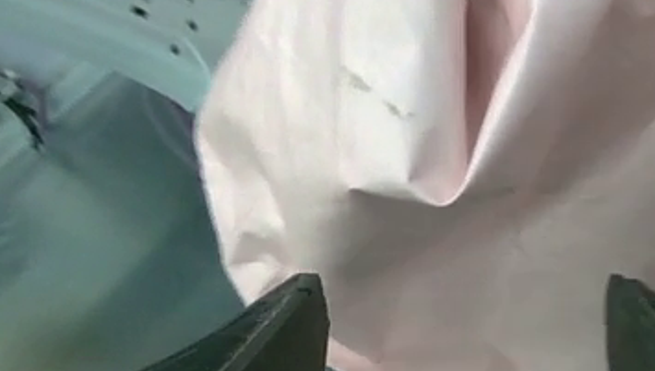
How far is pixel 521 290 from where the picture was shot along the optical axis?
0.157m

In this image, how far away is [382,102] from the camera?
13.3 centimetres

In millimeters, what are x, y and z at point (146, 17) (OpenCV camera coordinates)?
(-97, -93, 464)

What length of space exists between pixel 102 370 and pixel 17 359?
102 millimetres

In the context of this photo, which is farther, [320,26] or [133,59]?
[133,59]

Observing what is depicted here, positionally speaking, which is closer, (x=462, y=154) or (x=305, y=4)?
(x=462, y=154)

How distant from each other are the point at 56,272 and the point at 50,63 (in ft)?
0.734

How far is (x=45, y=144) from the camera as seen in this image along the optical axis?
32.48 inches

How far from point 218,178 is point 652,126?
92 millimetres

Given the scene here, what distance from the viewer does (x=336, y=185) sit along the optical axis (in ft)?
0.463

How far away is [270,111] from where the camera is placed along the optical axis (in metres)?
0.158

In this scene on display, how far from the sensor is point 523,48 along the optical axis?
0.411ft

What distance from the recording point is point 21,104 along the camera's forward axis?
0.838 meters

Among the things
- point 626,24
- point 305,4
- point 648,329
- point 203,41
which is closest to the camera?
point 648,329

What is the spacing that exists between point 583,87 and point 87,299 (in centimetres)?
64.2

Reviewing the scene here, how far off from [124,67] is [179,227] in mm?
230

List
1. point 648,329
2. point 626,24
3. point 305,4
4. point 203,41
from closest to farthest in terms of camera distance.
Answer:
1. point 648,329
2. point 626,24
3. point 305,4
4. point 203,41

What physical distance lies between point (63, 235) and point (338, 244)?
0.656 meters

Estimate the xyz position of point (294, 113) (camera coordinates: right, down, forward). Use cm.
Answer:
(-0.5, -1.3, 15.1)

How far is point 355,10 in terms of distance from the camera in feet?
0.454

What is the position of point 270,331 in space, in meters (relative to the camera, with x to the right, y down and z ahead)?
(-0.008, 0.021, 0.116)

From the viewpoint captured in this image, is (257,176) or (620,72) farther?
(257,176)

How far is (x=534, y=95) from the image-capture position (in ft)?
0.419
